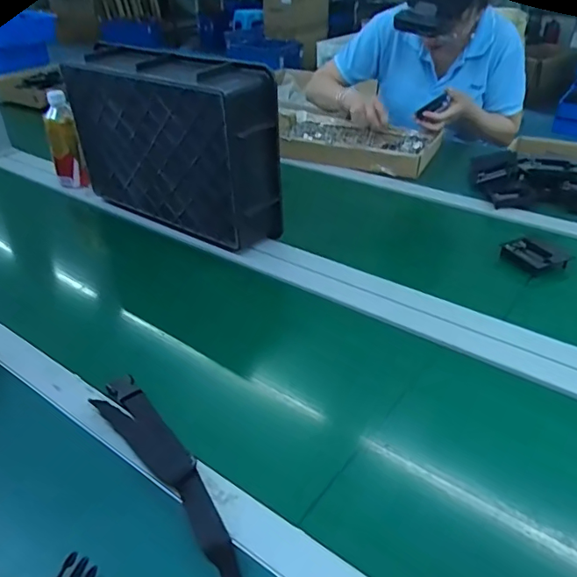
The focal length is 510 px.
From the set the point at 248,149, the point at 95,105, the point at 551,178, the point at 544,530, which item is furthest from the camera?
the point at 551,178

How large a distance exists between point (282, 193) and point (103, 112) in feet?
1.171

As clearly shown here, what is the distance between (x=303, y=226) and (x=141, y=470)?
20.52 inches

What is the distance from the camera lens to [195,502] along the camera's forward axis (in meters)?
0.455

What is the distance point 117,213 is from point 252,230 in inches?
23.94

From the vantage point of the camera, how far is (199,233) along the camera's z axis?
33.63 inches

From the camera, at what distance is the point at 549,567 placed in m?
0.426

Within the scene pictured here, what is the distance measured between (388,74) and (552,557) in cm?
133.9

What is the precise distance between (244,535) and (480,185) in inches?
33.41

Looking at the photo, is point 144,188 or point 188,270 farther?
point 188,270

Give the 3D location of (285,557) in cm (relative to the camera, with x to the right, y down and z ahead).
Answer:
(-0.3, 23.2, 44.3)

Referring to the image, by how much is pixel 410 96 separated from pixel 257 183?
892 mm

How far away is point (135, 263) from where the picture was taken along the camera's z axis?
1.579 metres

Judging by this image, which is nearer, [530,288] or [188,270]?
[530,288]

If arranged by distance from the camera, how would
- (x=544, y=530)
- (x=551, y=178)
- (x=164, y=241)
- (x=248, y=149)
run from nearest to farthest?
(x=544, y=530) < (x=248, y=149) < (x=551, y=178) < (x=164, y=241)

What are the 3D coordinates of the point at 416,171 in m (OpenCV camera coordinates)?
(0.269, -0.247, 1.079)

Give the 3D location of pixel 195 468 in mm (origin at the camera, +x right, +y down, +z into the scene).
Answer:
(-85, 166, 471)

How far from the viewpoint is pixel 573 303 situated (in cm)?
107.1

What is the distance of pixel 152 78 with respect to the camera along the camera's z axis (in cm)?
79.8

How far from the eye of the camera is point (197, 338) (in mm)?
1836

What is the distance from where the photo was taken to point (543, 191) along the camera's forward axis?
1.000m

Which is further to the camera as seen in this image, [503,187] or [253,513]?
[503,187]

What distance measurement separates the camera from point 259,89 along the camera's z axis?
736 millimetres
